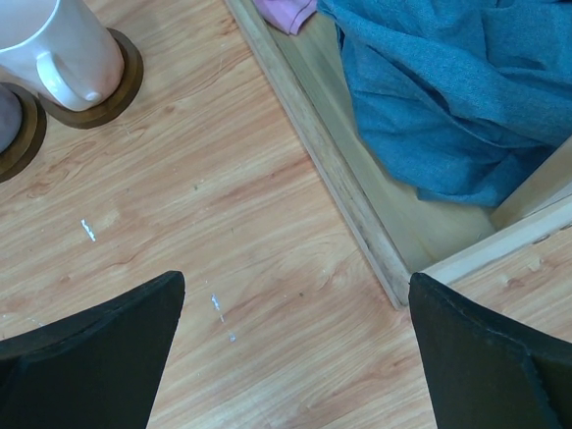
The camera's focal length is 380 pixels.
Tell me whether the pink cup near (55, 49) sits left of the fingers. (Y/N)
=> Y
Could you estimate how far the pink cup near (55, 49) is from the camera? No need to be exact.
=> Around 0.30 m
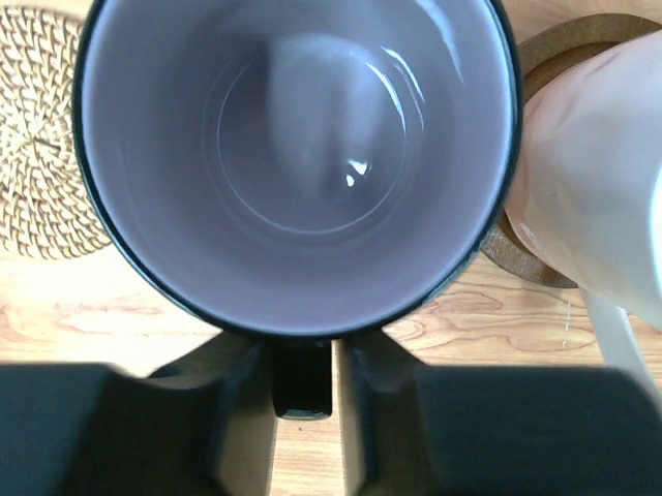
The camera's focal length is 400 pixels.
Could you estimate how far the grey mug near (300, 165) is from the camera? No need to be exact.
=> Around 0.12 m
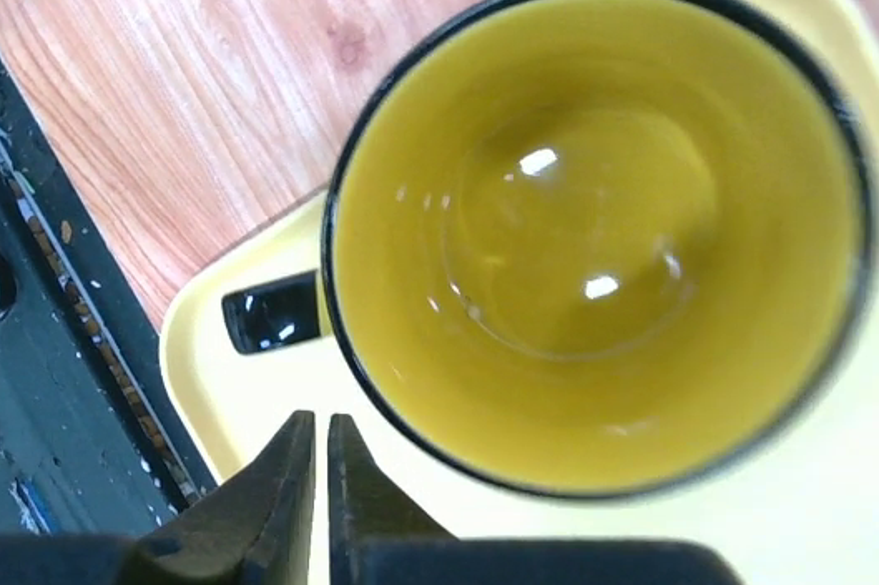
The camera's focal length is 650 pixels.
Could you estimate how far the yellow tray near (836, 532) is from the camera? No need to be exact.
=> Around 0.18 m
